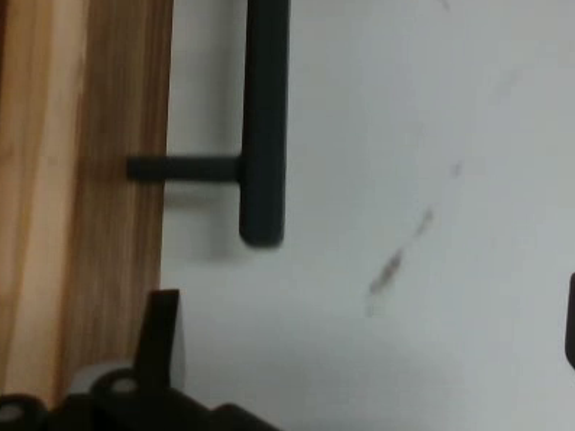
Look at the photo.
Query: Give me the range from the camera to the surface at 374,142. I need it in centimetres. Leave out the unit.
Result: 34.9
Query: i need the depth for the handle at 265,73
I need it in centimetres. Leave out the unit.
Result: 29.9
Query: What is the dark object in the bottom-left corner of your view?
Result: It looks like part of your own gripper.
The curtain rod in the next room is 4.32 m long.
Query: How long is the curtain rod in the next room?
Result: The curtain rod in the next room is 4.32 m long.
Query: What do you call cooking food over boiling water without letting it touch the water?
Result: steaming
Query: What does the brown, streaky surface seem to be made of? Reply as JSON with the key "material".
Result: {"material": "wood"}
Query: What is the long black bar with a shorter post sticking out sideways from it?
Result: a handle
